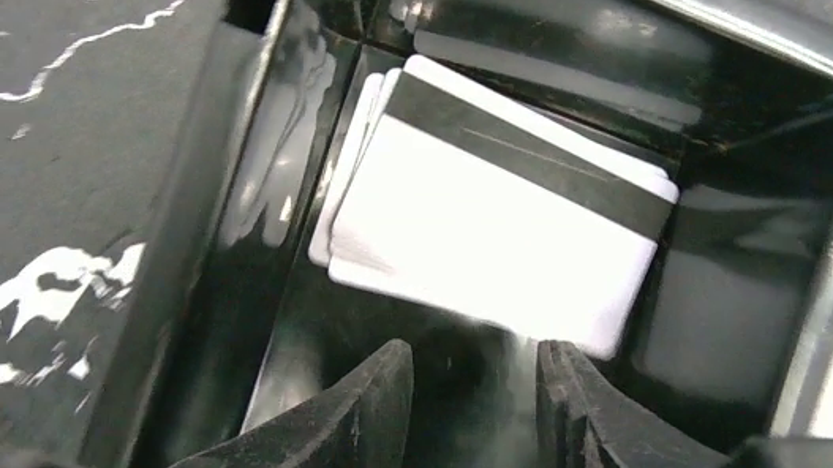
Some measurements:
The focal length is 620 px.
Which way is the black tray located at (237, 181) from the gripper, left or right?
Left
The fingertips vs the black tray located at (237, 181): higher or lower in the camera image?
Lower
